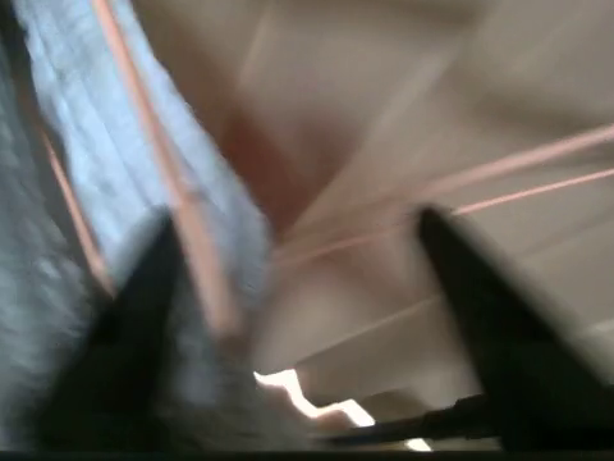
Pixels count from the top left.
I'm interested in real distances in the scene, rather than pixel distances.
A straight line from the spot at column 562, row 55 to the spot at column 604, row 151 would be 5 inches long.
From the viewpoint of this photo, the spot at column 491, row 140 is 16 inches away.
The picture puts the spot at column 512, row 54 at a depth of 13 inches.
Given the spot at column 562, row 55 and the spot at column 569, row 155, the farther one from the lens is the spot at column 569, row 155.
Straight-line distance, the spot at column 569, row 155 to the spot at column 467, row 97: 5 inches.
The camera sees the spot at column 604, row 151 at a depth of 16 inches.
